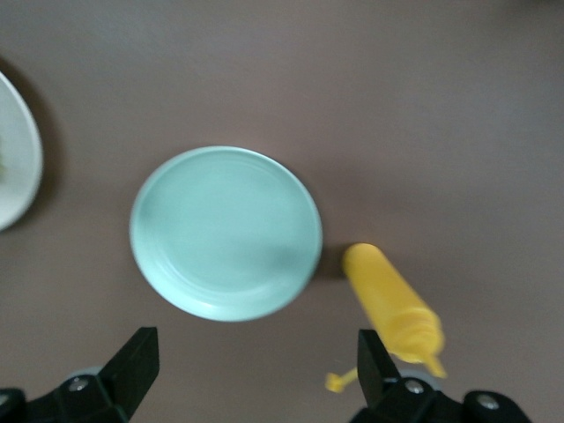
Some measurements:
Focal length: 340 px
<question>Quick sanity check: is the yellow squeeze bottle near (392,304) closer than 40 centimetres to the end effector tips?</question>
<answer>yes</answer>
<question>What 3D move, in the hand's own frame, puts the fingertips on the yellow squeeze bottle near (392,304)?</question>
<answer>right: 10.3 centimetres, down: 3.1 centimetres, forward: 11.8 centimetres</answer>
